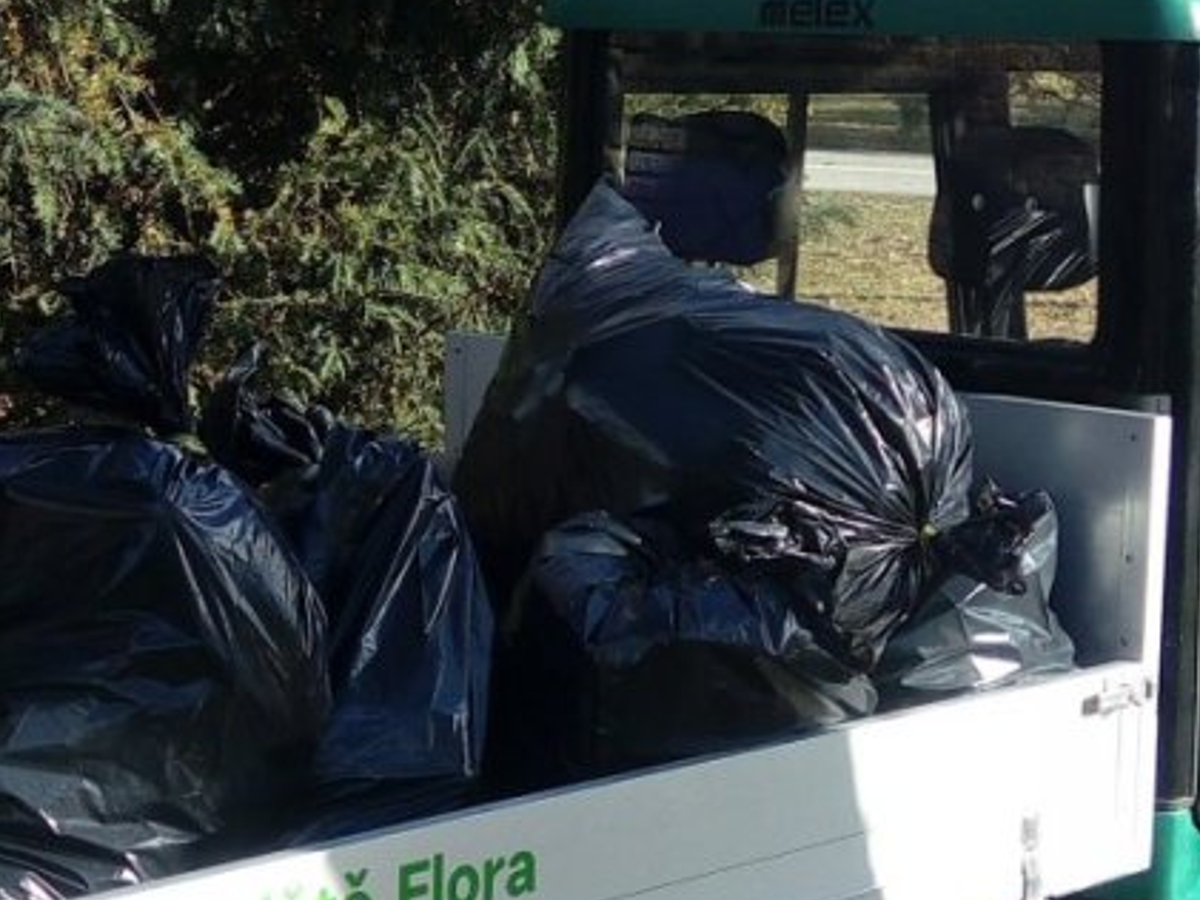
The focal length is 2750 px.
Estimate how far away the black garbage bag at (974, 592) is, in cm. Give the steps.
Edges: (987, 482), (987, 689)
True size ≈ 29.5 cm
Apparent size = 689 − 482 = 207 px
Distance from the camera = focal length × true size / apparent size = 2750 × 29.5 / 207 = 391.9 cm
